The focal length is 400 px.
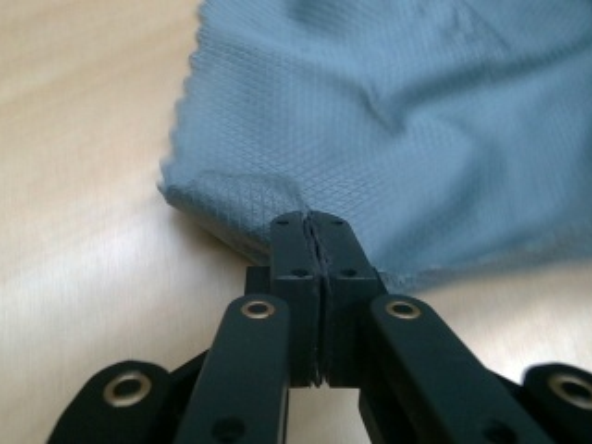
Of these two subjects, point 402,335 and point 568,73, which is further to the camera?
point 568,73

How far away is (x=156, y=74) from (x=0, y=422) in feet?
0.415

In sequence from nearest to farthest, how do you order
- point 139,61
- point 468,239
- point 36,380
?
point 36,380 < point 468,239 < point 139,61

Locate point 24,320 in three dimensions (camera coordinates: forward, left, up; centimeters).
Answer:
(11.2, 8.0, -2.9)

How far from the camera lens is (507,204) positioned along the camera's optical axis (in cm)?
13.9

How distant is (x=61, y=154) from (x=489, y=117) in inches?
6.33

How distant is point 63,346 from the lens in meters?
0.111

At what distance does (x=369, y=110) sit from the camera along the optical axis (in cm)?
14.9

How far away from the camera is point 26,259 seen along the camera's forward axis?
119 mm

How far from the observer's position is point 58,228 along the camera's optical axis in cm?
12.4

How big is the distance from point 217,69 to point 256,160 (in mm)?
44

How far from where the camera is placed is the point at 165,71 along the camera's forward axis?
156 mm

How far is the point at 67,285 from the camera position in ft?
0.386

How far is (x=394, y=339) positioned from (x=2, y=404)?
10.7 cm

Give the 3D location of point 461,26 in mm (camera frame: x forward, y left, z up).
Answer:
(178, -71, 84)

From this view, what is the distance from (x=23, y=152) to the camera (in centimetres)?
13.3

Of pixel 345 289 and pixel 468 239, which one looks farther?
pixel 468 239

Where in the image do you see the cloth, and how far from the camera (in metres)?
(431, 111), 0.159 metres
